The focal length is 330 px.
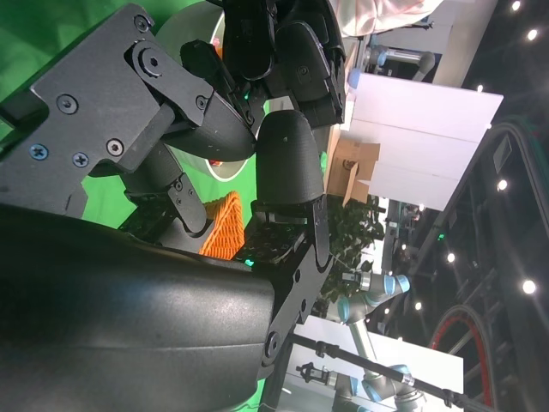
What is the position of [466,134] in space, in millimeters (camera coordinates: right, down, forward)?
(1353, -511, 2383)

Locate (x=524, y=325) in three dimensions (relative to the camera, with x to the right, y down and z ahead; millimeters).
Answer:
(2413, 1185, 3232)

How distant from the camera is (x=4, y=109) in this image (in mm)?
83

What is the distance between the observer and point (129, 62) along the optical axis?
10.2 cm

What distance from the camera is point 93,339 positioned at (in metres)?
0.068

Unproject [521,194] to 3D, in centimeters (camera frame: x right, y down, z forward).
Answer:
(279.2, -12.3, 378.0)

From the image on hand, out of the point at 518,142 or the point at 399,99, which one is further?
the point at 518,142

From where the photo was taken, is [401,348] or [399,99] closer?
[401,348]

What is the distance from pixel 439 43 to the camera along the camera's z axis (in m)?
4.744

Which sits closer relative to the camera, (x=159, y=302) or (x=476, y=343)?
(x=159, y=302)

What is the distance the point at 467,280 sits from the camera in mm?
4691

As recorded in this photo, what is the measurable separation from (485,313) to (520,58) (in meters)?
3.350

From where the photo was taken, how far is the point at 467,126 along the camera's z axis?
2.351 meters

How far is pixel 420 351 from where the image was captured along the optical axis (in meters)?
1.866

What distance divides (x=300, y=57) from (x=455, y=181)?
2.828 metres

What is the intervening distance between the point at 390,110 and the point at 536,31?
10.978 ft

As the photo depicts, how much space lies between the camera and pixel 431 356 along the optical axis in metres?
1.840

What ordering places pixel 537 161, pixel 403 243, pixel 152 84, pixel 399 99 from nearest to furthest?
pixel 152 84 < pixel 399 99 < pixel 537 161 < pixel 403 243

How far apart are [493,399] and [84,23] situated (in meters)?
4.464

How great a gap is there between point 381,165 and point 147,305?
2.758m

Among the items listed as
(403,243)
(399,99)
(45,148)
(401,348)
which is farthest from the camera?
(403,243)

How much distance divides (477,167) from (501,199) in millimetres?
767

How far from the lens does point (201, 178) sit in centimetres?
53.5
